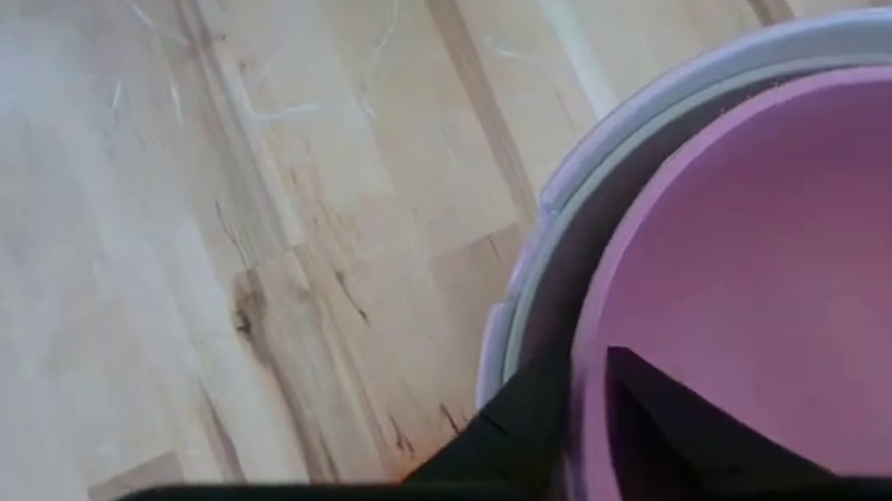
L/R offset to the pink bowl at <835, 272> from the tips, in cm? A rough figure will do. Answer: Looks like 6 cm to the right.
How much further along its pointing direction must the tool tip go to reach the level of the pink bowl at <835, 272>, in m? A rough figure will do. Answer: Still 0.03 m.
